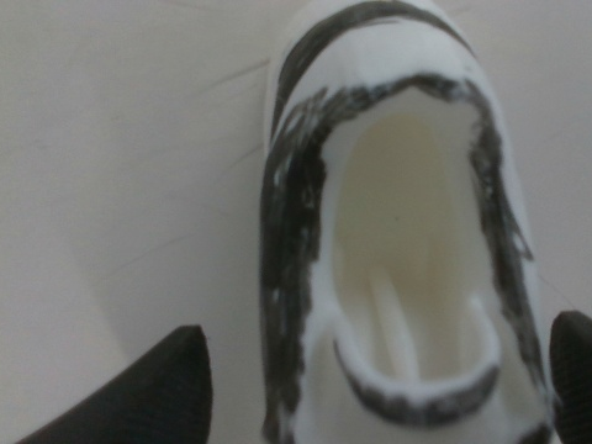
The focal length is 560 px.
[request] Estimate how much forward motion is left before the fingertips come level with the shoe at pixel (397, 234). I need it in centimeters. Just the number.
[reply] 1.9
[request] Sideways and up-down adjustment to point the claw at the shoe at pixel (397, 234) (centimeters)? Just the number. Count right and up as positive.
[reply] [0.3, 2.3]
